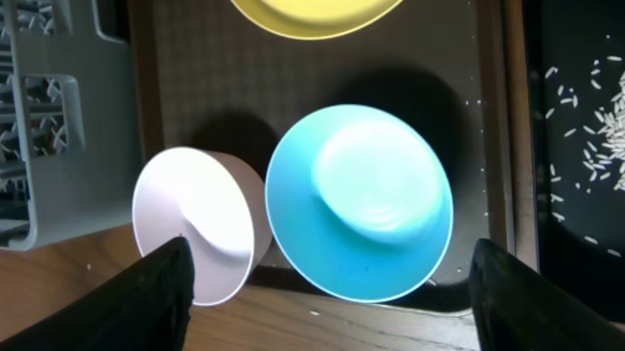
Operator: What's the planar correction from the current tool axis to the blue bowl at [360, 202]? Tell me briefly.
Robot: Move the gripper 0.9 inches right and 3.7 inches down.
